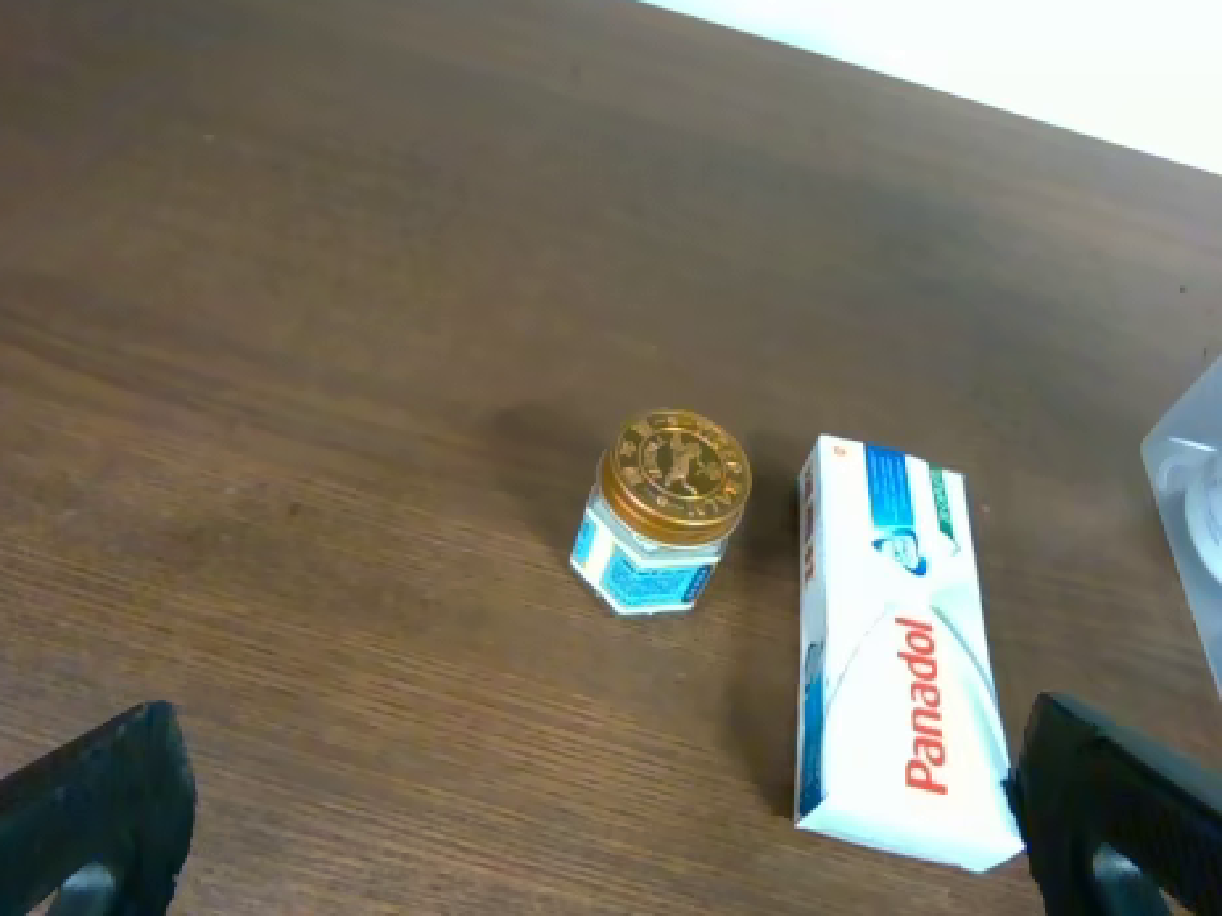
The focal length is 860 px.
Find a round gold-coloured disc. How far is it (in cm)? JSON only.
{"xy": [676, 465], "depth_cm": 22.5}
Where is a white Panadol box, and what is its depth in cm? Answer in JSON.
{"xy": [901, 727], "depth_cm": 21.6}
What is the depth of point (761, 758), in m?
0.233
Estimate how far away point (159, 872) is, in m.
0.089
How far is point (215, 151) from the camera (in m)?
0.358
